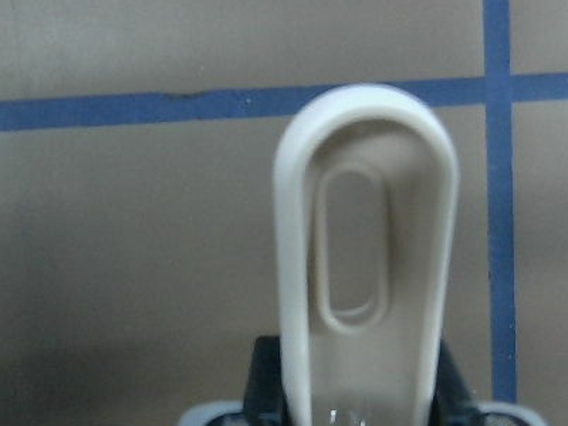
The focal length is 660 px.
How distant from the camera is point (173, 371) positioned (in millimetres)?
227

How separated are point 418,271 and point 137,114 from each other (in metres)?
0.121

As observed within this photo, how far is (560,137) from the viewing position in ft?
0.777

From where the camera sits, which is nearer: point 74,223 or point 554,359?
point 74,223

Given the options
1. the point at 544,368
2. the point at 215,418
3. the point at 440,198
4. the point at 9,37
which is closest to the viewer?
the point at 215,418

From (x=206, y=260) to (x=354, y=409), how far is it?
3.65 inches

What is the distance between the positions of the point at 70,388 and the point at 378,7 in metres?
0.167

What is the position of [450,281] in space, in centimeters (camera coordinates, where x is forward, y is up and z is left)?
(23.6, -2.5, -6.0)

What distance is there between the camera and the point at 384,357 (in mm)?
144

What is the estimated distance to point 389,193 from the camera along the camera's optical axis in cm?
13.7

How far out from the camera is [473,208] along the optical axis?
0.771 ft

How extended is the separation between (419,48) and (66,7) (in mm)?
119

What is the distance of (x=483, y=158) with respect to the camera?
0.234 m

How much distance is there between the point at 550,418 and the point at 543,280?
0.053 metres

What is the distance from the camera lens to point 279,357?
140mm

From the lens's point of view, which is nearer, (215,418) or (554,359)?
(215,418)

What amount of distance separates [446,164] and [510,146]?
4.54 inches

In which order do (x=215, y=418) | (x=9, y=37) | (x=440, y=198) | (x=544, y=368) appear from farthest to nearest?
(x=544, y=368)
(x=9, y=37)
(x=440, y=198)
(x=215, y=418)

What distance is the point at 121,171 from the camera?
0.221 meters

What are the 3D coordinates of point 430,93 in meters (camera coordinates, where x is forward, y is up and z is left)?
(0.230, 0.042, -0.052)

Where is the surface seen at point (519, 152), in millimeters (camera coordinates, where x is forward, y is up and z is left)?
(235, 22, -85)

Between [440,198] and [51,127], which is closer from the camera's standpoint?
[440,198]

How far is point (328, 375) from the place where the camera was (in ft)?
0.485
